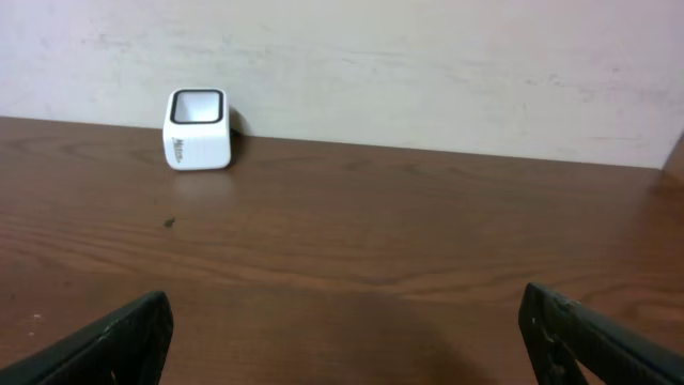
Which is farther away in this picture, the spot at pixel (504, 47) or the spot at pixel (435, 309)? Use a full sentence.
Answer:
Of the two, the spot at pixel (504, 47) and the spot at pixel (435, 309), the farther is the spot at pixel (504, 47).
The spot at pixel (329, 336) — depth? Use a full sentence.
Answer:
The photo places the spot at pixel (329, 336) at a depth of 27.8 cm.
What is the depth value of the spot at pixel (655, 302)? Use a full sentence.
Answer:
The spot at pixel (655, 302) has a depth from the camera of 33.1 cm.
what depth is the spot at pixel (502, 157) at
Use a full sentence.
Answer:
The distance from the camera to the spot at pixel (502, 157) is 59.7 cm.
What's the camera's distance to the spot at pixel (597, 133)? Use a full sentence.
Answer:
Seen from the camera, the spot at pixel (597, 133) lies at a depth of 56.8 cm.
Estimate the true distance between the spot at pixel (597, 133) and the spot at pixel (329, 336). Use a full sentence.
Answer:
The distance separating the spot at pixel (597, 133) and the spot at pixel (329, 336) is roughly 56.5 cm.
